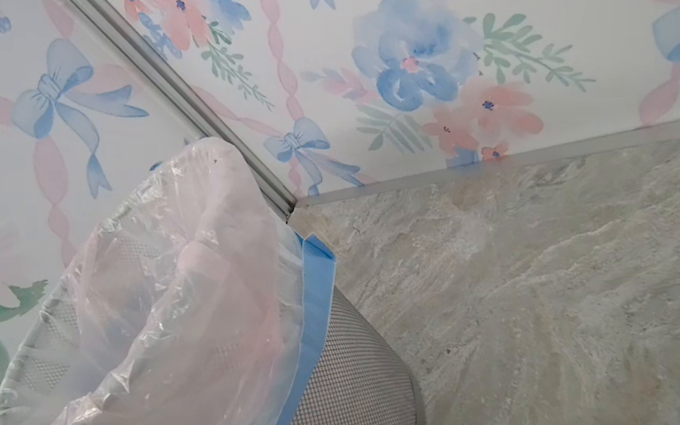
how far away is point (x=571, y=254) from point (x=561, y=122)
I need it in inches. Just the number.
7
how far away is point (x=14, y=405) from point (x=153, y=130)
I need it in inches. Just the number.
21
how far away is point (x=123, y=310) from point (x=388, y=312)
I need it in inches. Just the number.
11
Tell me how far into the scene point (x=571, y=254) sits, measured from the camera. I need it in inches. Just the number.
19
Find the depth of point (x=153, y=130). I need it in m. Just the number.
0.83
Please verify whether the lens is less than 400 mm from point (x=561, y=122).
Nope.
